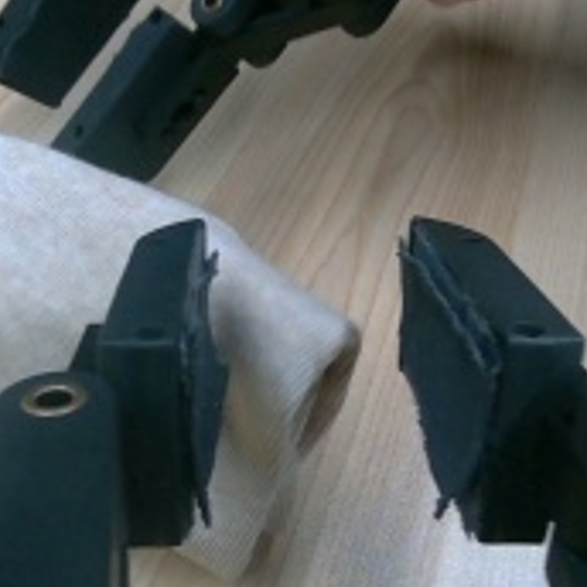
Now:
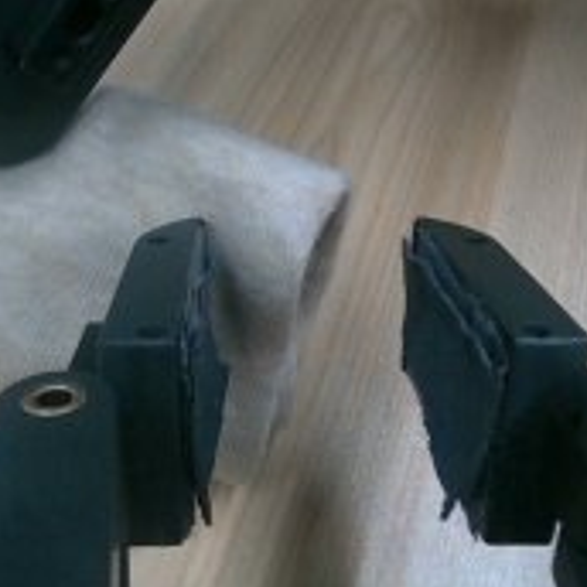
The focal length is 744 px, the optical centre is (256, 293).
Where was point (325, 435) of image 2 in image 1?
[352, 501]
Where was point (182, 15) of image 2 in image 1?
[222, 110]
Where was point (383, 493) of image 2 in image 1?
[405, 556]
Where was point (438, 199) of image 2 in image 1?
hidden
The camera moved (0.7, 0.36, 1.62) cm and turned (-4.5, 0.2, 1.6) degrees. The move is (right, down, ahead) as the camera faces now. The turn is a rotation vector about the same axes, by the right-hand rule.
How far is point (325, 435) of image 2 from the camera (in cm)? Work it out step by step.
Match in image 1: (352, 501)
Lens distortion: small
Corrected for the turn = (352, 501) rotated by (4.5, -0.2, -1.6) degrees = (352, 437)
Parallax in x = 352 - 325 = 27 px
Pixels from centre = 352 - 256 = 96 px
Depth = (focal length * move right - pixels from centre * move ahead) / parallax = (744 * 0.7 - 96 * 1.62) / 27 = (520.8 - 155.52) / 27 = 365.28 / 27 = 13.5 cm
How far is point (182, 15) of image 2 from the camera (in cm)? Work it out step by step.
Match in image 1: (222, 110)
Lens distortion: small
Corrected for the turn = (222, 110) rotated by (4.5, -0.2, -1.6) degrees = (213, 48)
Parallax in y = 48 - 15 = 33 px
Pixels from centre = 48 - 293 = -245 px
Depth = (focal length * move down - pixels from centre * move ahead) / parallax = (744 * 0.36 - (-245) * 1.62) / 33 = (267.84 - (-396.9)) / 33 = 664.74 / 33 = 20.1 cm
